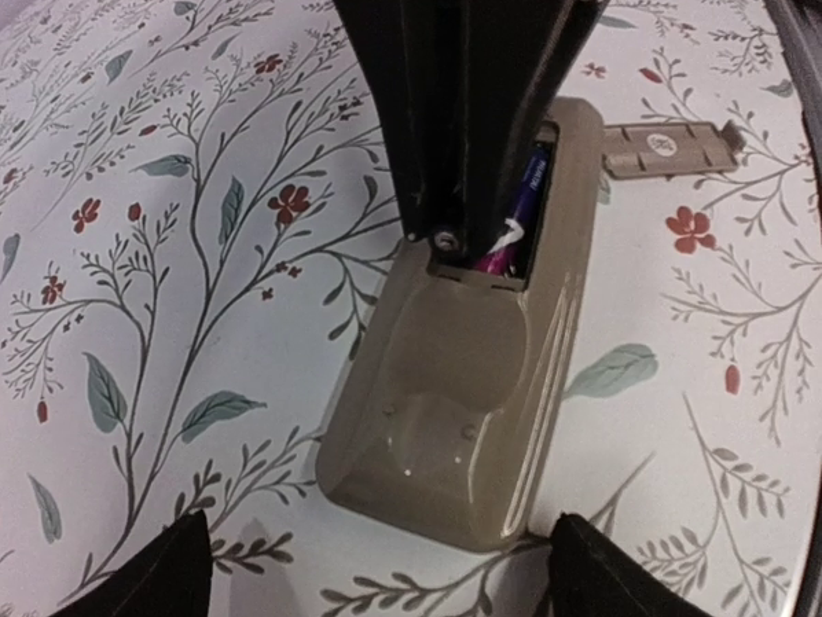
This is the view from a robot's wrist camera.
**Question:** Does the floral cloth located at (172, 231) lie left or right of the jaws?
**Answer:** Left

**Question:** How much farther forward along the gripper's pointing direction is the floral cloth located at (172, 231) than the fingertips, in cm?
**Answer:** Approximately 8.9 cm

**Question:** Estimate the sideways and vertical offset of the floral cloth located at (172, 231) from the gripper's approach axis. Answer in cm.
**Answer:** 7.4 cm left / 4.4 cm up

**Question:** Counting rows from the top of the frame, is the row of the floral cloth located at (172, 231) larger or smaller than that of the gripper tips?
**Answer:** Smaller

